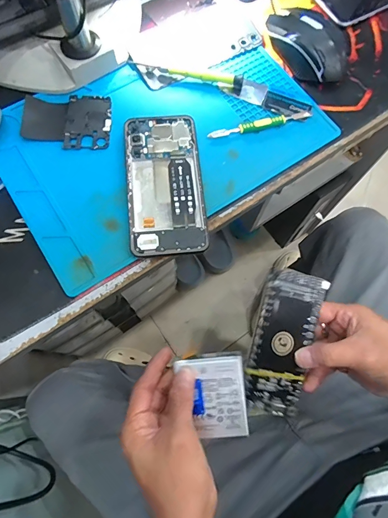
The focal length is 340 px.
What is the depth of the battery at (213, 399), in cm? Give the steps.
Edges: (206, 354), (213, 439)
Real size across the view ≈ 8.0 cm
Size in pixels = √((213 − 206)² + (439 − 354)²) = 85 px
Distance from the camera = focal length × real size / size in pixels = 340 × 8.0 / 85 = 32.0 cm
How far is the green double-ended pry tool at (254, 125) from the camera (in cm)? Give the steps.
Edges: (208, 138), (310, 113)
Real size across the view ≈ 11.7 cm
Size in pixels = √((310 − 208)² + (138 − 113)²) = 105 px
Distance from the camera = focal length × real size / size in pixels = 340 × 11.7 / 105 = 37.9 cm
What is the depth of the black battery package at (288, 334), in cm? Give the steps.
Edges: (301, 272), (263, 411)
Real size across the view ≈ 14.2 cm
Size in pixels = √((301 − 263)² + (411 − 272)²) = 144 px
Distance from the camera = focal length × real size / size in pixels = 340 × 14.2 / 144 = 33.5 cm
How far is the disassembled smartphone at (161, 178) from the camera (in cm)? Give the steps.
Edges: (161, 117), (169, 254)
Real size across the view ≈ 14.1 cm
Size in pixels = √((169 − 161)² + (254 − 117)²) = 137 px
Distance from the camera = focal length × real size / size in pixels = 340 × 14.1 / 137 = 35.0 cm
